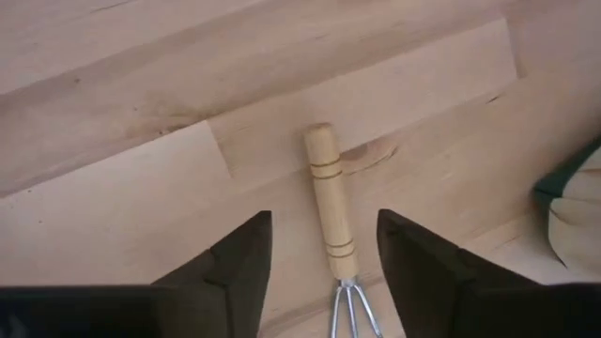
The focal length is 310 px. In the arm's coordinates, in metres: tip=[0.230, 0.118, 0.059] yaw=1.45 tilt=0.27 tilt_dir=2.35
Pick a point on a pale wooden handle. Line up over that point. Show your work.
Pale wooden handle: pixel (320, 141)
Where the gripper would land: (295, 185)
Offset right in the image: about 0.010 m
Offset up in the image: about 0.026 m
Image right, in the arm's axes = (cos(yaw), sin(yaw)) = (cos(1.45), sin(1.45)) = (0.121, 0.993)
Image up, in the arm's axes = (-sin(yaw), cos(yaw)) = (-0.993, 0.121)
Move = offset right * image right + offset up * image up = 0.010 * (0.121, 0.993) + 0.026 * (-0.993, 0.121) = (-0.025, 0.013) m
Goal = tip + move = (0.230, 0.118) + (-0.025, 0.013) = (0.205, 0.131) m
Distance to move = sqrt((-0.025)^2 + 0.013^2) = 0.028 m
Lined up before moving (within 0.02 m)? 0.028 >= 0.02, so no
